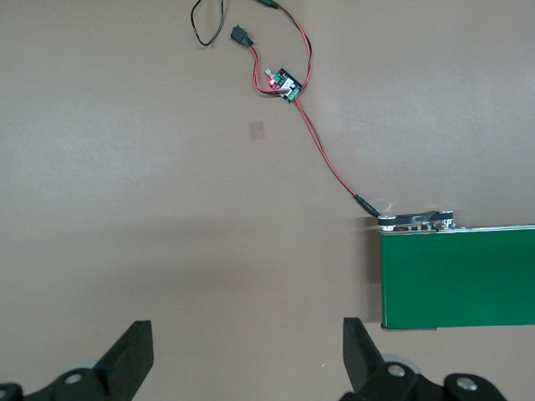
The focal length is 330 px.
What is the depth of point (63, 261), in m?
0.60
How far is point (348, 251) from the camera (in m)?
0.56
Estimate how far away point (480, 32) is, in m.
0.51
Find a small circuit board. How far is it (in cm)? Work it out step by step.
Location: (281, 79)
Edge pixels: (267, 70), (296, 95)
Apparent size = √((296 - 267)² + (95 - 70)²) = 38 px
True size ≈ 6.5 cm
Distance from the camera = focal length × true size / apparent size = 330 × 6.5 / 38 = 56.4 cm
